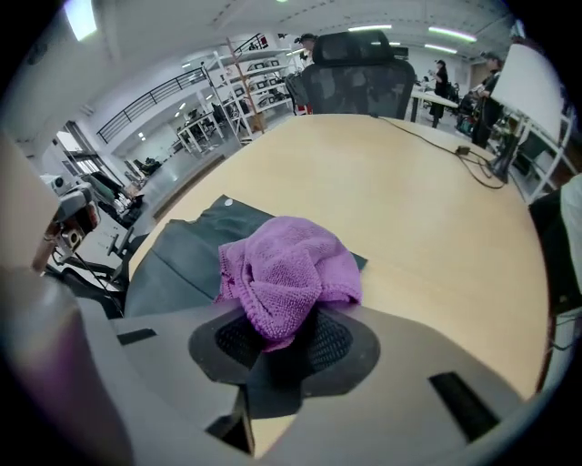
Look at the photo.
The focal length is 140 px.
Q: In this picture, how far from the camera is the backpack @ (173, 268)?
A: 16.4 cm
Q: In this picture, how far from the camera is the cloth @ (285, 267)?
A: 8.5 cm
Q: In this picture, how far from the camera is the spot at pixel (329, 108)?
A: 54.6 cm
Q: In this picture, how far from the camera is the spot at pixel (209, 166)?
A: 229.3 cm
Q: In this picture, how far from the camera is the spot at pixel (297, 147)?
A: 36.8 cm
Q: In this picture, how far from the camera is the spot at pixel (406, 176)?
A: 20.6 cm
